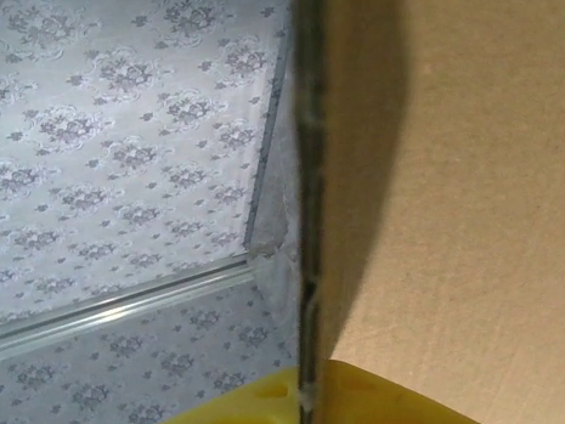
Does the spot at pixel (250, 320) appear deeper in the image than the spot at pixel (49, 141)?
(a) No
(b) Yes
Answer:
(b)
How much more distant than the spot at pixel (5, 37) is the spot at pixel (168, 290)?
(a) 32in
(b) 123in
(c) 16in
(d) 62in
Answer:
(c)
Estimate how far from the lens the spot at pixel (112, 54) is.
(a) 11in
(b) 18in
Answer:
(b)
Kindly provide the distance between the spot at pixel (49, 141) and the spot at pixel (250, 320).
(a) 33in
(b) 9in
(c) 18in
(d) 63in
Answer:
(c)
